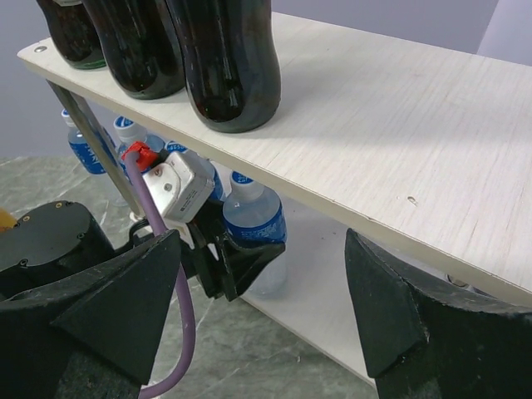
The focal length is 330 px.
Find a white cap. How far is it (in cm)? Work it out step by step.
Pixel: (246, 189)
Opposite edges: (230, 181), (259, 196)
Apparent size = √((259 - 230)² + (196 - 181)²) = 33 px
True size ≈ 3.1 cm
Distance = focal length · true size / apparent size = 330 · 3.1 / 33 = 31.0 cm
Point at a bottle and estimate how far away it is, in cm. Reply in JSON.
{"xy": [253, 216], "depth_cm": 32.0}
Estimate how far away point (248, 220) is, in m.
0.32
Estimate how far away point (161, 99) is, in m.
0.26
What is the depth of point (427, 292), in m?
0.08
